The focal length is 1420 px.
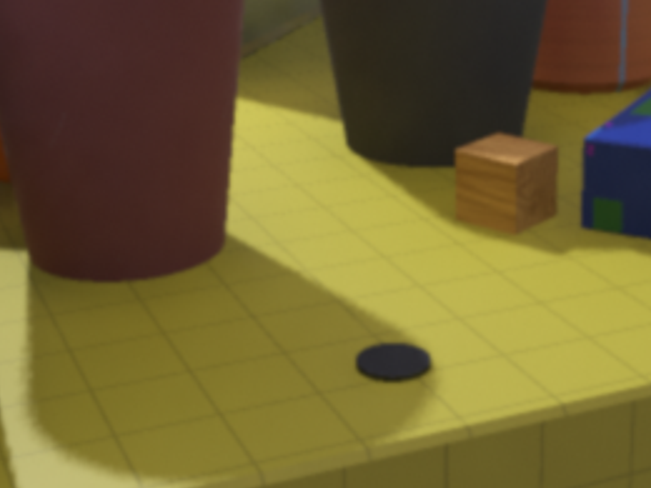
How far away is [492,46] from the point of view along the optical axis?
1.505 feet

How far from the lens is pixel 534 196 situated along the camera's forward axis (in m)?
0.42

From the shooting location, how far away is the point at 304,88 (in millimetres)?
580

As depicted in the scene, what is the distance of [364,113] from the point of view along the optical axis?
47.9cm

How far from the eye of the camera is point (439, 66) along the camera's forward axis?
0.46 meters

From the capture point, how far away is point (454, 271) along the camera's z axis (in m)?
0.39

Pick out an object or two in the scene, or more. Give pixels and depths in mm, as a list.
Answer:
- coin (394, 361): 334 mm
- cup (431, 13): 449 mm
